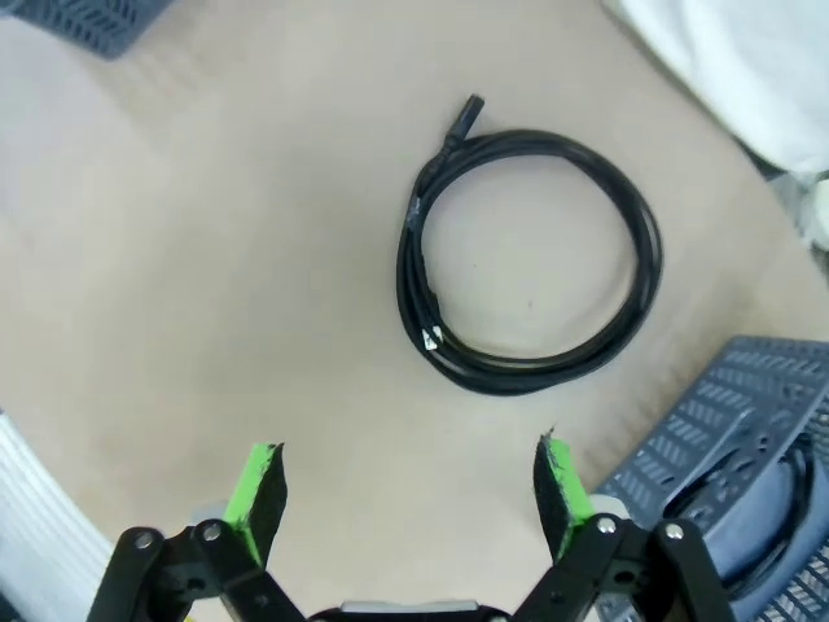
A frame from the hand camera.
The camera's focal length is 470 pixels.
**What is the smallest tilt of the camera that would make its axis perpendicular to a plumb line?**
Roughly 86°

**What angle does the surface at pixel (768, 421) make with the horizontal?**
Roughly 84°

